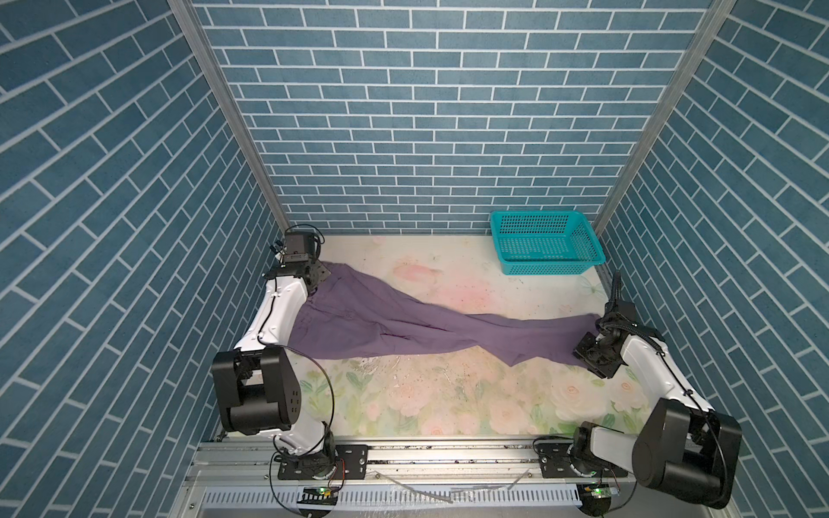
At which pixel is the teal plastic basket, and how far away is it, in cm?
(536, 242), 121.7 cm
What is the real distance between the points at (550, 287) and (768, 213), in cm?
56.7
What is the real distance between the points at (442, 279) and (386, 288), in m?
0.201
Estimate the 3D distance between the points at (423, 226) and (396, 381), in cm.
60.1
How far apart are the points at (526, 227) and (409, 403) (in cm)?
76.0
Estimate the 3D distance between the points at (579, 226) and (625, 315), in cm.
55.2
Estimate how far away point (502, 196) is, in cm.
112.7
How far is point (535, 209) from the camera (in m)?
1.187
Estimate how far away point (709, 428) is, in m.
0.440
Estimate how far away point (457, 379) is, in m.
0.884
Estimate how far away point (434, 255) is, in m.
1.166
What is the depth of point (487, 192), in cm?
111.3
